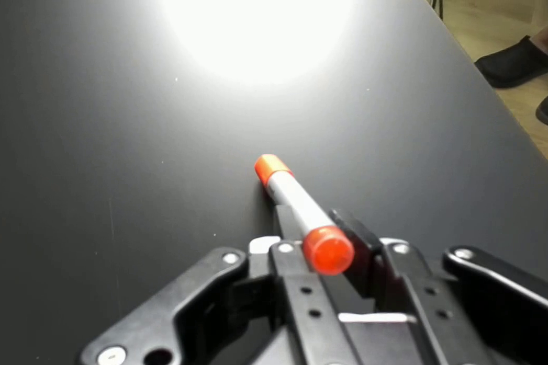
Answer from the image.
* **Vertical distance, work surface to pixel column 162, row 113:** 0.000 metres.
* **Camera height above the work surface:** 0.248 metres.
